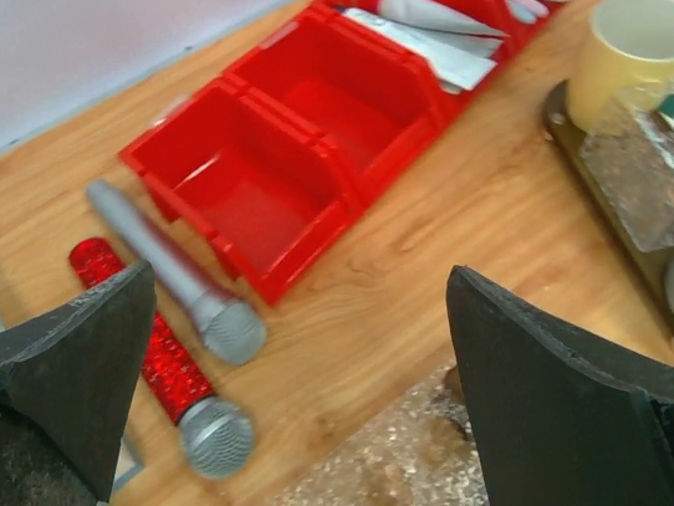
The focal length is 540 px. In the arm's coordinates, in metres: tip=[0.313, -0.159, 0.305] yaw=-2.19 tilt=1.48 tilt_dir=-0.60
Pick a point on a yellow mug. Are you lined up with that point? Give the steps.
Yellow mug: at (653, 39)
Spot straight below the gripper: (348, 455)
Error right in the image: about 0.269 m
Error up in the image: about 0.300 m
Image right, in the arm's axes = (cos(yaw), sin(yaw)) = (cos(-2.19), sin(-2.19)) = (-0.580, -0.814)
Image up, in the arm's axes = (-sin(yaw), cos(yaw)) = (0.814, -0.580)
Move = error right * image right + error up * image up = 0.269 * (-0.580, -0.814) + 0.300 * (0.814, -0.580) = (0.088, -0.393) m
New position = tip + move = (0.313, -0.159) + (0.088, -0.393) = (0.401, -0.552) m
Length of the move = sqrt(0.088^2 + (-0.393)^2) = 0.403 m
Lined up (within 0.02 m)? 0.403 >= 0.02, so no
